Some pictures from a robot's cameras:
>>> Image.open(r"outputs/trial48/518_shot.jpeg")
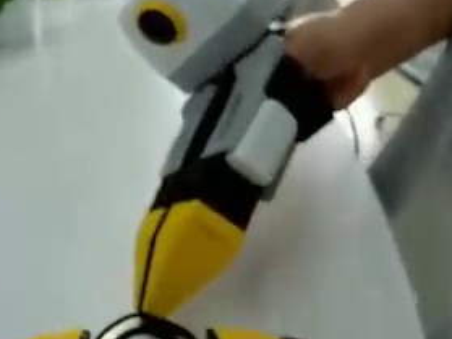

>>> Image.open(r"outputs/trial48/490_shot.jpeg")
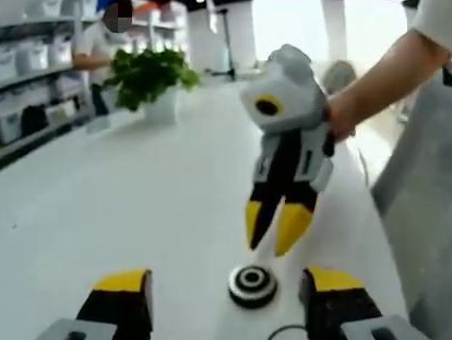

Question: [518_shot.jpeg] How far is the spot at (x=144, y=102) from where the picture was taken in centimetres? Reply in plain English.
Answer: The camera is separated from the spot at (x=144, y=102) by 36.5 cm.

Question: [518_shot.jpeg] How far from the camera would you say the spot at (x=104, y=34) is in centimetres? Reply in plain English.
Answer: The spot at (x=104, y=34) has a depth from the camera of 66.6 cm.

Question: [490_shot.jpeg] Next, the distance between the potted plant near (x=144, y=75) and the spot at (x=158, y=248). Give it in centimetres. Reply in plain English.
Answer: Measured in 3D, the distance from the potted plant near (x=144, y=75) to the spot at (x=158, y=248) is 64.6 cm.

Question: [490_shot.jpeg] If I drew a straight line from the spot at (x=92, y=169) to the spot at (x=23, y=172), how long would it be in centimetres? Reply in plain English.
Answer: A string stretched from the spot at (x=92, y=169) to the spot at (x=23, y=172) would measure 35.7 cm.

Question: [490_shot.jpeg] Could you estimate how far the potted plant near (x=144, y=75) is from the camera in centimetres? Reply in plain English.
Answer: The potted plant near (x=144, y=75) sits 71.0 cm from the camera.

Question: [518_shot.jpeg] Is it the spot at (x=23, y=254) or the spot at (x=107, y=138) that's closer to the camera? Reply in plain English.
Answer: Of the two, the spot at (x=23, y=254) and the spot at (x=107, y=138), the one nearest the camera is the spot at (x=23, y=254).

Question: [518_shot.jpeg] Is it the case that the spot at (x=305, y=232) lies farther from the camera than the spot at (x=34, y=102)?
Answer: No.

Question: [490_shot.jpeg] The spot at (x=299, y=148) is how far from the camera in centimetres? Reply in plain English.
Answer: The spot at (x=299, y=148) is at a depth of 23.7 cm.

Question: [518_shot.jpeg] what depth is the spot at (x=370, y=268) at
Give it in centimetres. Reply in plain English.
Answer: The distance between the camera and the spot at (x=370, y=268) comes out to 19.5 cm.

